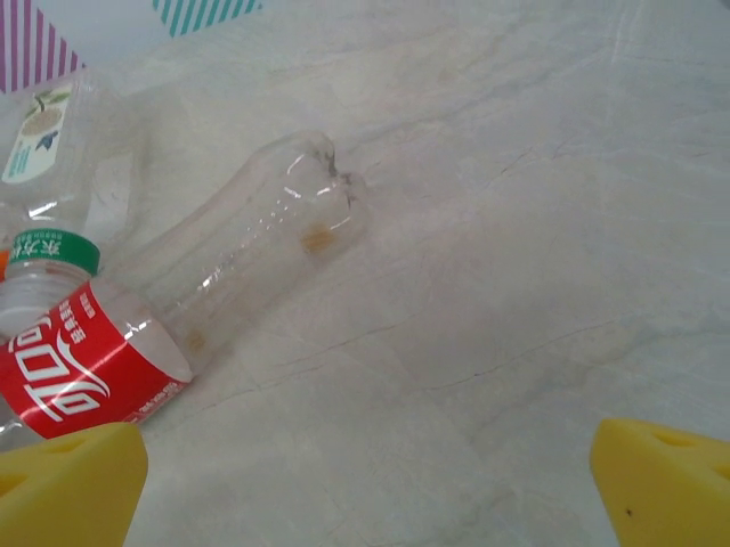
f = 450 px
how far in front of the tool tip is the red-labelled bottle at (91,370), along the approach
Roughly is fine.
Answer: 7 cm from the fingertips.
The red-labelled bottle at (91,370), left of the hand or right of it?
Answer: Pretty sure it's left.
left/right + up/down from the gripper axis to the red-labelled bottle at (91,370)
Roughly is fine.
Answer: You'd move 10 cm left and 3 cm down.
